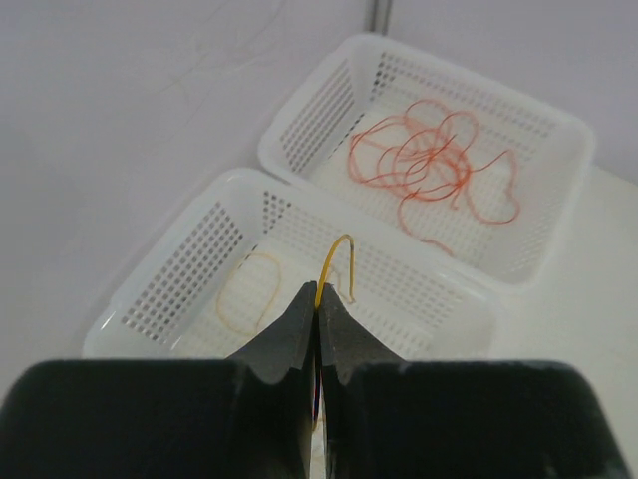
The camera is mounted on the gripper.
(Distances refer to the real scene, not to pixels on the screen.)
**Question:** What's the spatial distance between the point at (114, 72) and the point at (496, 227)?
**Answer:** Roughly 469 mm.

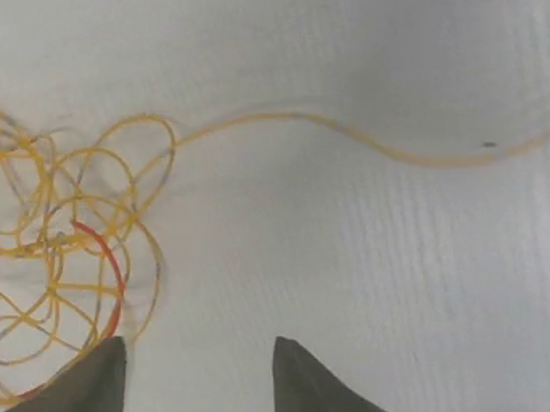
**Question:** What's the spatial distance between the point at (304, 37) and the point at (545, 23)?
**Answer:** Roughly 74 mm.

